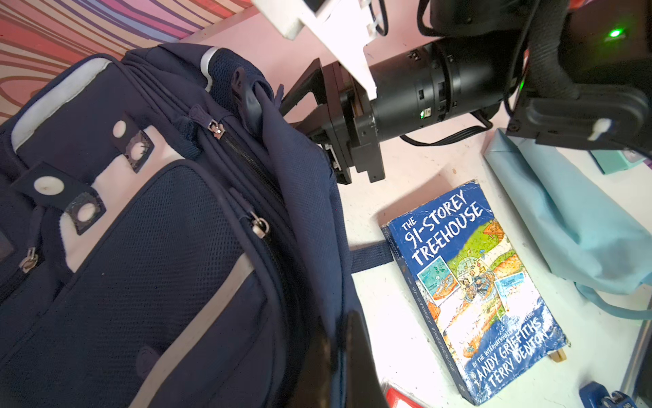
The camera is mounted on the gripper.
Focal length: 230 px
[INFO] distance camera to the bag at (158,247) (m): 0.15
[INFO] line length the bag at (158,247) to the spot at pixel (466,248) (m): 0.30
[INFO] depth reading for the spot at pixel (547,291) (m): 0.31
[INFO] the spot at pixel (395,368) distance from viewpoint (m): 0.25
